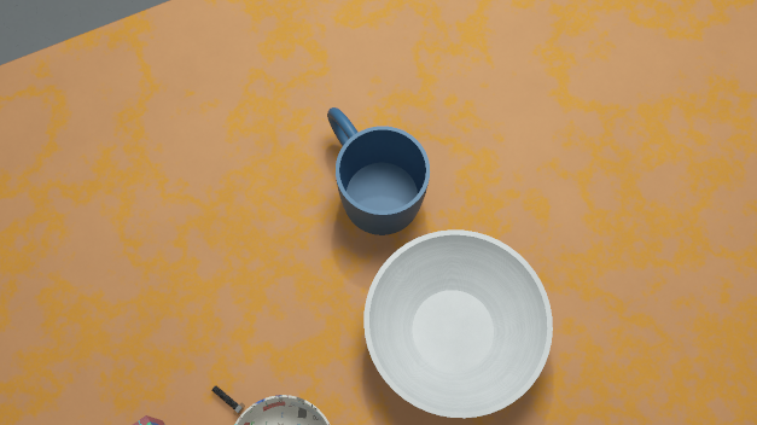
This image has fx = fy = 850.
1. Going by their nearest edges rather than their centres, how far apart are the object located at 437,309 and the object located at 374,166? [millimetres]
20 mm
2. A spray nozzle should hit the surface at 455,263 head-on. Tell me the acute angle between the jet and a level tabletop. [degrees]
41 deg
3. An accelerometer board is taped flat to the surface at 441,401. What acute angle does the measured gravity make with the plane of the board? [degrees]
35 deg
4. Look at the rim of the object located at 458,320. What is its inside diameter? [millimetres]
139 mm
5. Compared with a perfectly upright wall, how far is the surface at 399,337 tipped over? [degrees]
42 deg
